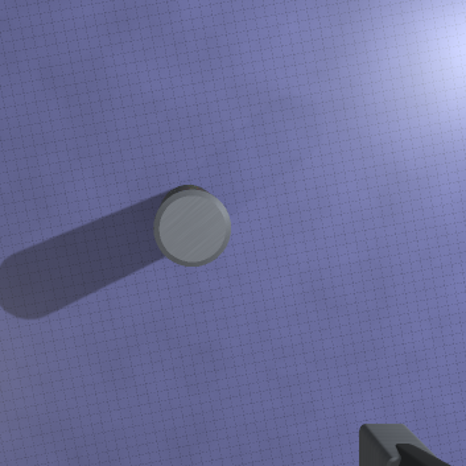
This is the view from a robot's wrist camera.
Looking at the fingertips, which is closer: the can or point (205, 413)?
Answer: can
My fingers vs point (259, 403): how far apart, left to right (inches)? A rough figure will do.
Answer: right by 3
